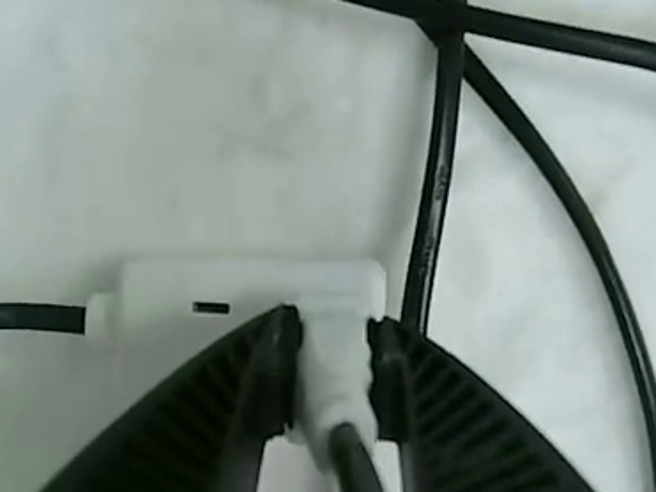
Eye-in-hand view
Question: In this picture, how far from the camera is the outlet socket at (223,299), in centimetres? A rough figure will do.
Answer: ~15cm

Question: what depth is the white plug at (335,374) at
In centimetres, please. A rough figure will do.
Answer: ~12cm

Question: Could you work out the distance between the outlet socket at (223,299) and point (94,262), in centimetres? A rough figure will do.
Answer: ~3cm

Question: How far back from the lens is point (368,20), in centimetres? A rough figure will do.
Answer: ~15cm

Question: Quick one: point (147,154) or point (457,374), which is farther out from the camera?
Answer: point (147,154)

Question: How far into the scene is point (241,400), counting from the camera, in centimetres? A rough figure will do.
Answer: ~11cm

Question: Which is closest to the camera between point (536,439) and point (13,322)?
Answer: point (536,439)

Question: Compute the depth of point (94,262) in camera coordinates. In centimetres, please. A rough figure will do.
Answer: ~16cm

